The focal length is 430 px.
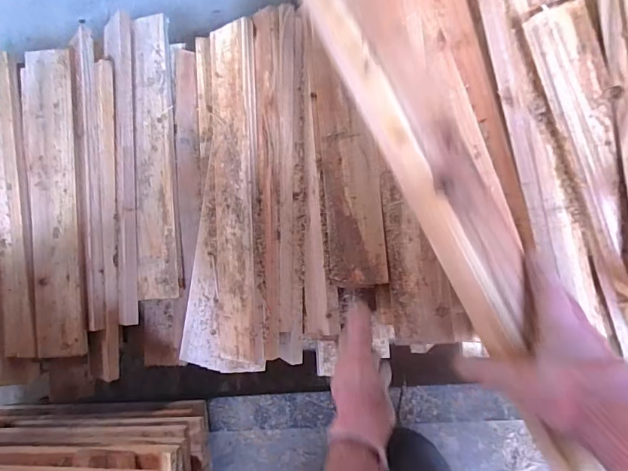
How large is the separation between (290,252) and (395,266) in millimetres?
152

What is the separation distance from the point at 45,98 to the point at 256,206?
389mm

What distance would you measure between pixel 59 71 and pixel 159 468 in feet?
1.98

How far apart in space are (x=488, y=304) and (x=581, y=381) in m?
0.08

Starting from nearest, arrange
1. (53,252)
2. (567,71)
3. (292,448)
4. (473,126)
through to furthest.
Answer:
1. (567,71)
2. (473,126)
3. (53,252)
4. (292,448)

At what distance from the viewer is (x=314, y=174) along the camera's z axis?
60.7 cm

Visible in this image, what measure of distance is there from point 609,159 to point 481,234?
0.820 feet

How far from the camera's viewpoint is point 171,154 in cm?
68.1

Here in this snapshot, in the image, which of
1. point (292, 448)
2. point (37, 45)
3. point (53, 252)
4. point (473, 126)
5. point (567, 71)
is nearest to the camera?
point (567, 71)

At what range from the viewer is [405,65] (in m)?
0.41

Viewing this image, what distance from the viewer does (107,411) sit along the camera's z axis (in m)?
0.73

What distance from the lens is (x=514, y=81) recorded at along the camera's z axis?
53.1 cm

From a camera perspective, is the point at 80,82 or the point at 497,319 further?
the point at 80,82

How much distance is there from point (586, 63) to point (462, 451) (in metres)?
0.68

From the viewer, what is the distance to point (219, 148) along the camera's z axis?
639 millimetres

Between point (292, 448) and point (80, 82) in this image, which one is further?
point (292, 448)

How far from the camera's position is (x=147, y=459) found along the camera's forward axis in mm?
491

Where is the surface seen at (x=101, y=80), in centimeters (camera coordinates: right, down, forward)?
(-34.1, -24.8, 66.0)

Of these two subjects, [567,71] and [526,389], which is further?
[567,71]

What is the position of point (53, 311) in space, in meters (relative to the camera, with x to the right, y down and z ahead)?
(-0.405, 0.118, 0.624)

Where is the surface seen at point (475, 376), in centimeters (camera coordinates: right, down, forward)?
(13.8, 12.3, 38.9)

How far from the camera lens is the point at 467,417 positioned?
73.6 centimetres

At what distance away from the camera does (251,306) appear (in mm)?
604
